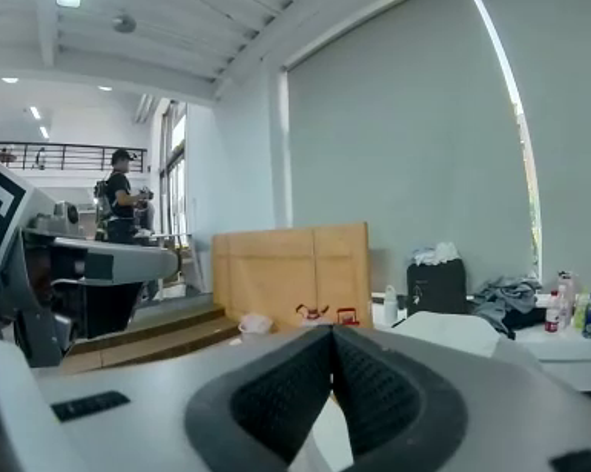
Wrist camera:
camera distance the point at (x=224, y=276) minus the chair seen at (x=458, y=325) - 1.6 m
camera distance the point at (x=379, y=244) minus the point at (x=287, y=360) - 1.4 m
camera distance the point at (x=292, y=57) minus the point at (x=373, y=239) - 0.3 m
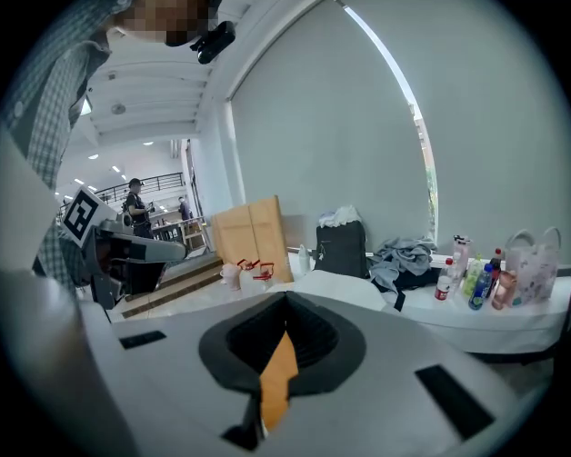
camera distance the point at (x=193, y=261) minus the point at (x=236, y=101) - 0.9 m
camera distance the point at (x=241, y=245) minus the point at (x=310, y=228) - 0.5 m
